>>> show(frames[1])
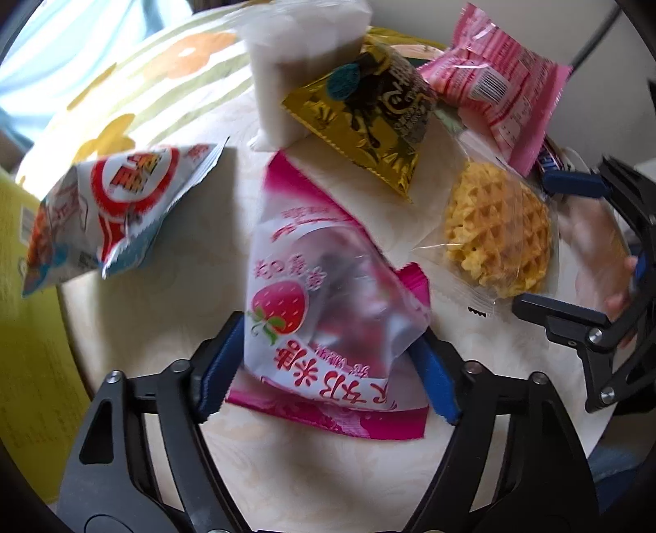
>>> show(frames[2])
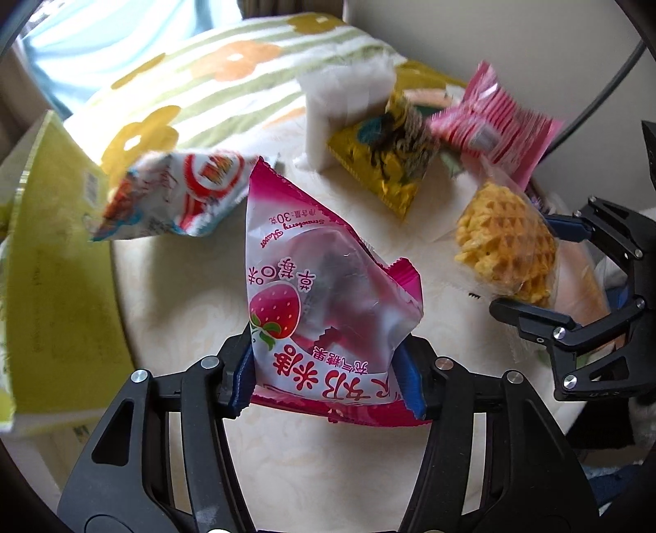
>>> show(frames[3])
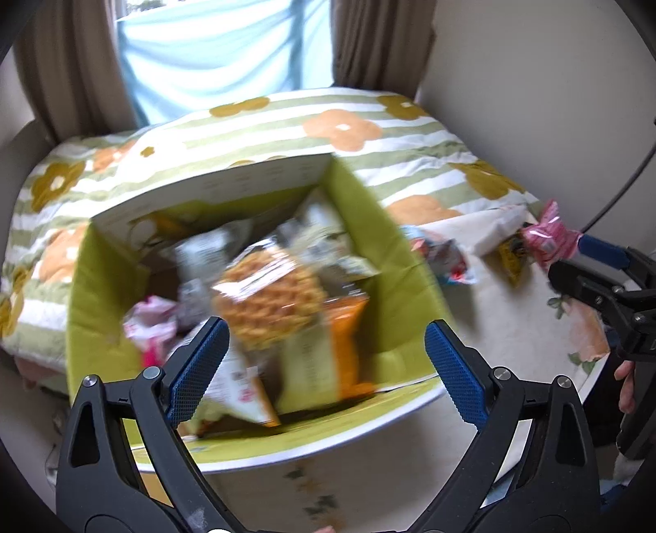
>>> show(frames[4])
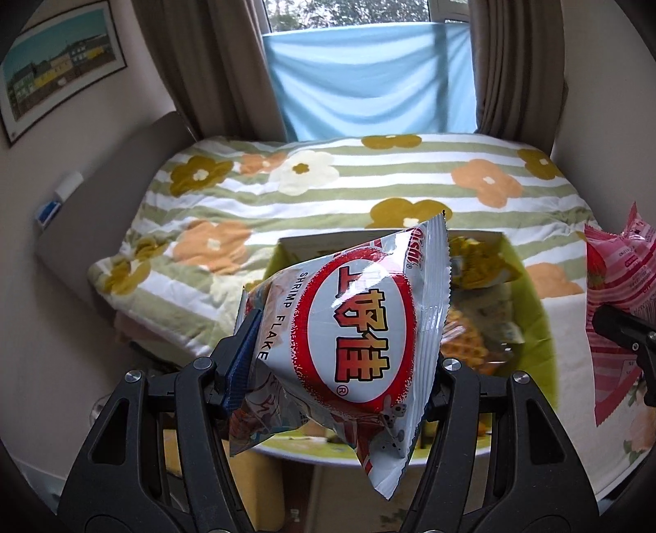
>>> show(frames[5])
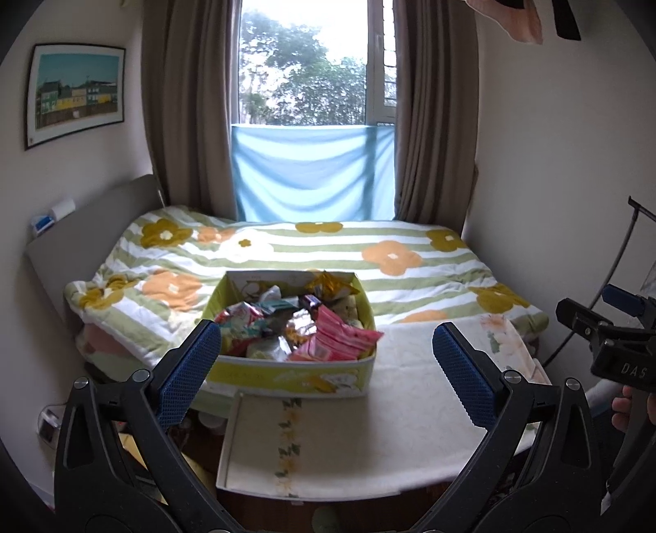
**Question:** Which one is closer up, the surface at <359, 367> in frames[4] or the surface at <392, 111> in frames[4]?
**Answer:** surface at <359, 367> in frames[4]

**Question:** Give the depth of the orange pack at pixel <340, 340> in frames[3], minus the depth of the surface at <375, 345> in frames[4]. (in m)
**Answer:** 0.131

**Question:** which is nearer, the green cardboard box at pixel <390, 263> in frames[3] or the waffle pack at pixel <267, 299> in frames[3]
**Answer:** waffle pack

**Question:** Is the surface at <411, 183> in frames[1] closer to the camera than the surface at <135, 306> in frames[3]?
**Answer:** Yes

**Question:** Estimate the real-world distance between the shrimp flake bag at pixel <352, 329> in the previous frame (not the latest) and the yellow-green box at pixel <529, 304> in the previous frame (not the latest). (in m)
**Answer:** 0.269

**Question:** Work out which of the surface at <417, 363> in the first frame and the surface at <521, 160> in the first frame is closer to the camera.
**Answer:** surface at <417, 363> in the first frame

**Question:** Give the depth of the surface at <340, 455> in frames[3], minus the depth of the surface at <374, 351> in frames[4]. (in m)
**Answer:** 0.132

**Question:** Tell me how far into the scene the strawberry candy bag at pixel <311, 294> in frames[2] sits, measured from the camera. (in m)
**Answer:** 0.085

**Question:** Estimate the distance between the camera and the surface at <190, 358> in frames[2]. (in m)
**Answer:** 0.156

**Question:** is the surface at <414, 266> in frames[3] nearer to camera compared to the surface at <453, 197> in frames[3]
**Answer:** Yes

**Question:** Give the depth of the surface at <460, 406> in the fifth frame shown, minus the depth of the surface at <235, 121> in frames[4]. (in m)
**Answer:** -0.891

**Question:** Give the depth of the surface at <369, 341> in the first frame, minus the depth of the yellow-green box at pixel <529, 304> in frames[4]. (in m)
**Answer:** -0.136

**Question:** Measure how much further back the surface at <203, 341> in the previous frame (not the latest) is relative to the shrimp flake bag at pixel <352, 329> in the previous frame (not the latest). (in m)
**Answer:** 0.498

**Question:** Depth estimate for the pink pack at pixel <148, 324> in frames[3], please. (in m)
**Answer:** 0.203

